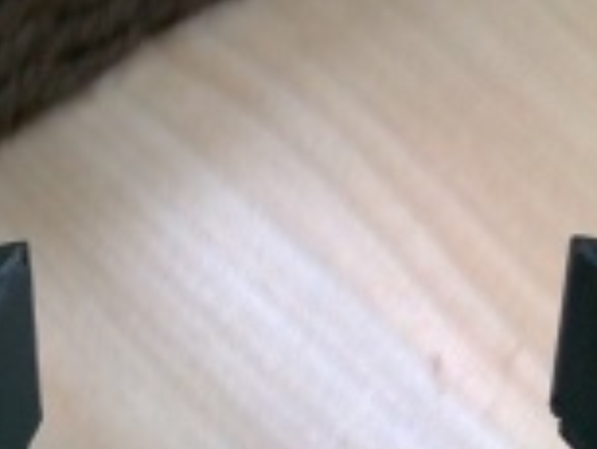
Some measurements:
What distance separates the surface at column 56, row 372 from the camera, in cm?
16.8 cm

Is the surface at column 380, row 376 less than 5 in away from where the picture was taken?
No

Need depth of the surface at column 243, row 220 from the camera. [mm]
196 mm

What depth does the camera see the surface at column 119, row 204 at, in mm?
188 mm

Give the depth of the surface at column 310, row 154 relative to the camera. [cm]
21.0 cm

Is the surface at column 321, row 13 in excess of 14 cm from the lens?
Yes

